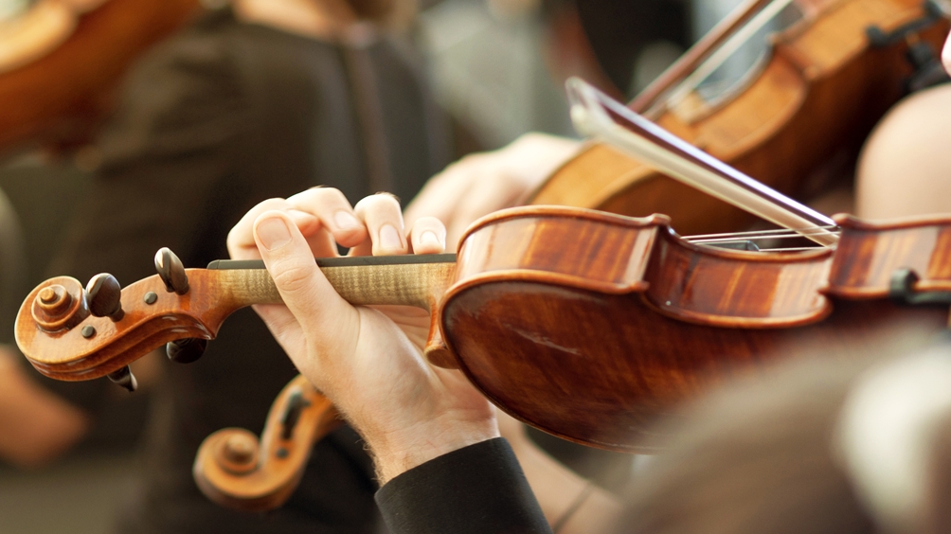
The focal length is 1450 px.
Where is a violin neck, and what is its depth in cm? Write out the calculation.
Location: (349, 278)
Opposite edges: (216, 281), (451, 278)
Span in pixels = √((451 - 216)² + (281 - 278)²) = 235 px
True span ≈ 13.4 cm
Distance from the camera = focal length · true span / span in pixels = 1450 · 13.4 / 235 = 82.7 cm
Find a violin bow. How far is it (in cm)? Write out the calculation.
Location: (689, 162)
Opposite edges: (569, 98), (836, 240)
Span in pixels = √((836 - 569)² + (240 - 98)²) = 302 px
True span ≈ 16.8 cm
Distance from the camera = focal length · true span / span in pixels = 1450 · 16.8 / 302 = 80.7 cm
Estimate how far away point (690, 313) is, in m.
0.749
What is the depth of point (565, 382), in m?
0.772
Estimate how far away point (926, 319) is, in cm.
71.3
